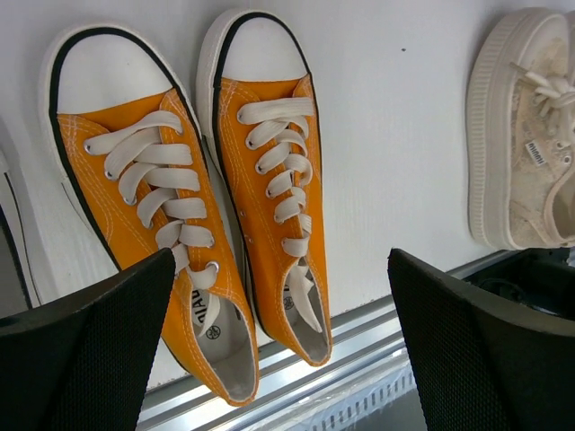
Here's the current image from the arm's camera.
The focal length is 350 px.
(1) How much distance lies between the surface at (x=340, y=321) and the surface at (x=346, y=301), point to point (cm)? Reply in plain English.
Solution: It comes to 2.2 centimetres.
(2) Taking depth into account, what's the distance between the surface at (x=464, y=69) and the surface at (x=331, y=83) (cm)? Reply in plain English.
Solution: The distance is about 16.3 centimetres.
(3) How far is the surface at (x=452, y=171) from me, looking through this camera (cm)? Reply in plain English.
Solution: Looks like 38.0 centimetres.
(4) Need the closer of the surface at (x=464, y=69) and the surface at (x=331, y=83) to the camera. Reply in plain English.
Solution: The surface at (x=331, y=83).
(5) Give the depth of the surface at (x=283, y=405) relative to the camera. Answer in cm. Reply in plain English.
Solution: I'd estimate 34.3 centimetres.
(6) What distance separates the surface at (x=340, y=321) from the camera (cm)? Reply in plain English.
Solution: Its depth is about 35.4 centimetres.
(7) What is the direct line distance between the surface at (x=283, y=405) and the surface at (x=539, y=184) (cm)? Reply in plain English.
Solution: Roughly 33.1 centimetres in a straight line.
